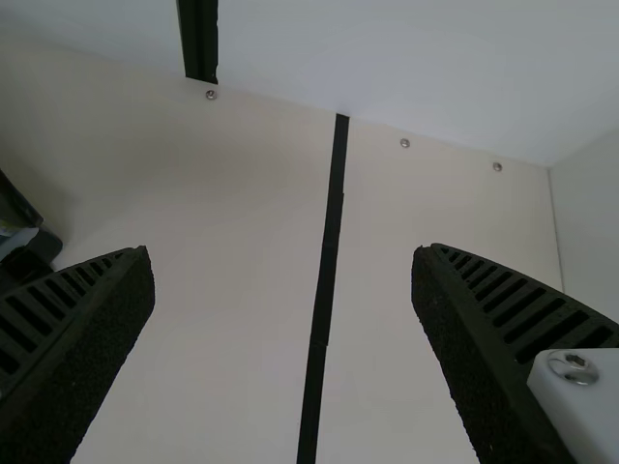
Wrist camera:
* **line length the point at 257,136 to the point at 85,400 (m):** 0.411
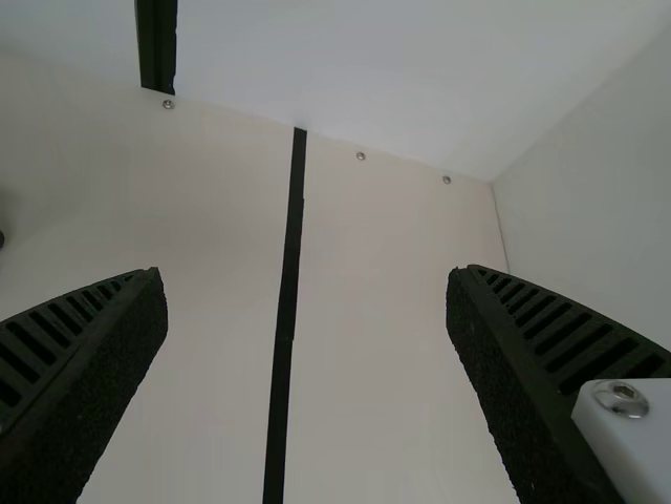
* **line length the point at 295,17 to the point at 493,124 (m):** 0.295
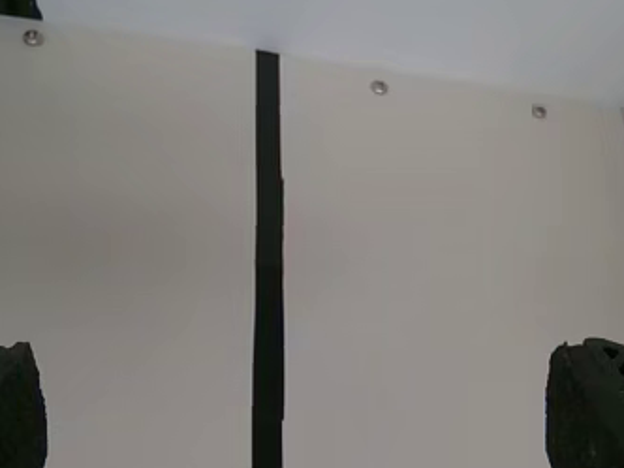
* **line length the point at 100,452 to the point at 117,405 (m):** 0.029
